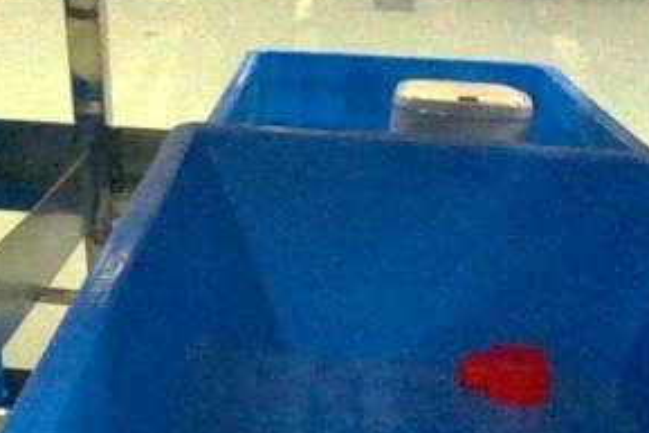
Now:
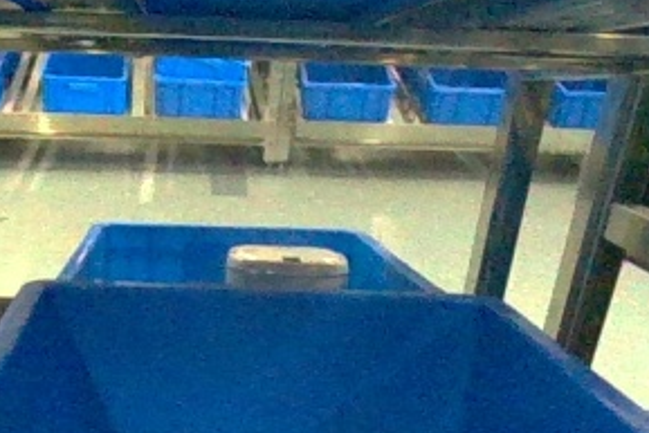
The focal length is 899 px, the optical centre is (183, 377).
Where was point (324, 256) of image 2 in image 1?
[505, 96]
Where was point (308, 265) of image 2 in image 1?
[486, 106]
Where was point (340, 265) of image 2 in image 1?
[522, 108]
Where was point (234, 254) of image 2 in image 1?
[403, 91]
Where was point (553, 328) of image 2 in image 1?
out of view
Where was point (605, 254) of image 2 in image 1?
out of view
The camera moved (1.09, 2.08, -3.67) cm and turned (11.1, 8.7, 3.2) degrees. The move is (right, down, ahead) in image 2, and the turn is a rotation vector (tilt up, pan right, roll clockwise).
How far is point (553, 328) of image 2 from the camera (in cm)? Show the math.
Same point in image 1: out of view, so can't triangulate
Estimated depth: about 107.6 cm
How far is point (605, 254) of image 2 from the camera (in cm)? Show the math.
Same point in image 1: out of view, so can't triangulate
Estimated depth: about 102.2 cm
